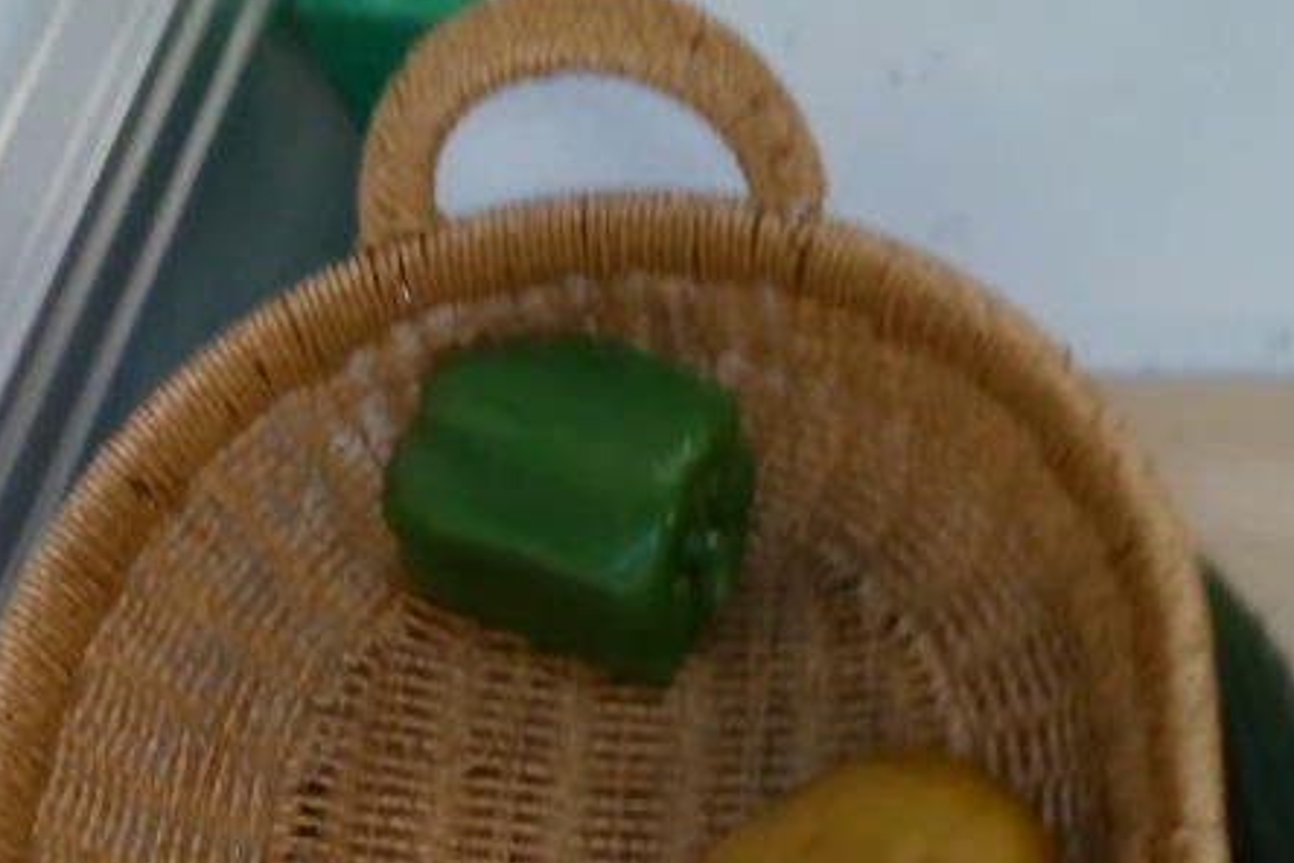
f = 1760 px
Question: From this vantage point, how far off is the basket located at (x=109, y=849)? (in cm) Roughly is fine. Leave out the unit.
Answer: 42

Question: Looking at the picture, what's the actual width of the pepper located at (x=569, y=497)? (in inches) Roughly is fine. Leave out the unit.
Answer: 3

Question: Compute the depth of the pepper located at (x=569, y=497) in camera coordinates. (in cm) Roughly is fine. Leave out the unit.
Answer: 39

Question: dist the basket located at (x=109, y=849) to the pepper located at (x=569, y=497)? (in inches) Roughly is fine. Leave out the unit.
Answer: 5

